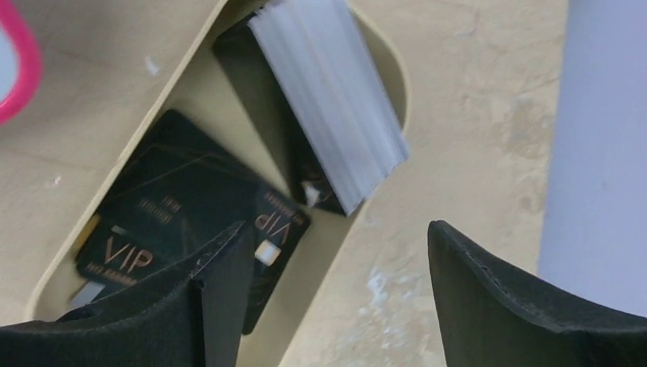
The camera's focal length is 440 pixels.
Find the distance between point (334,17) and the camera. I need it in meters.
~0.165 meters
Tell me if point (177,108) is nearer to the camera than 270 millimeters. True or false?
True
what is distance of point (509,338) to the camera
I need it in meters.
~0.074 meters
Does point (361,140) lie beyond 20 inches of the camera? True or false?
False
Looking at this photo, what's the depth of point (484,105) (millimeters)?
~294 millimeters
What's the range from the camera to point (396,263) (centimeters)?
~27.4 centimeters
